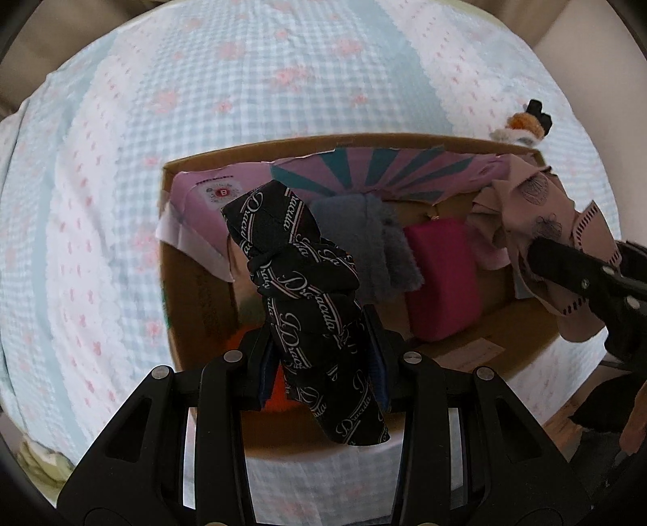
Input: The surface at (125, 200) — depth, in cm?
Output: 23
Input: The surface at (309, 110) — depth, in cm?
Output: 28
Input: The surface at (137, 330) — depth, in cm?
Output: 21
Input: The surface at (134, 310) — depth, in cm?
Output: 22
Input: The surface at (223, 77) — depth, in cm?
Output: 27
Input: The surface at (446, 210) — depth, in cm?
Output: 24
